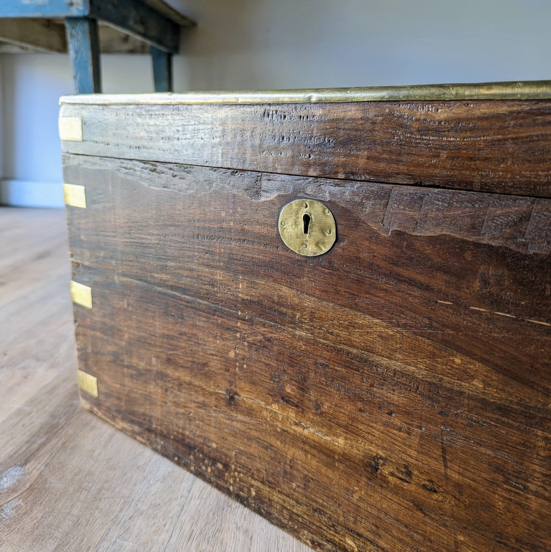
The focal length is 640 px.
In reality, the blue painted wooden leg near (84, 53) is 49 millimetres wide.
The real width of the brass hardware near (307, 227) is roughly 53 millimetres.
The blue painted wooden leg near (84, 53) sits 1111 millimetres from the camera.
The estimated depth of the brass hardware near (307, 227) from the camera is 611 millimetres.
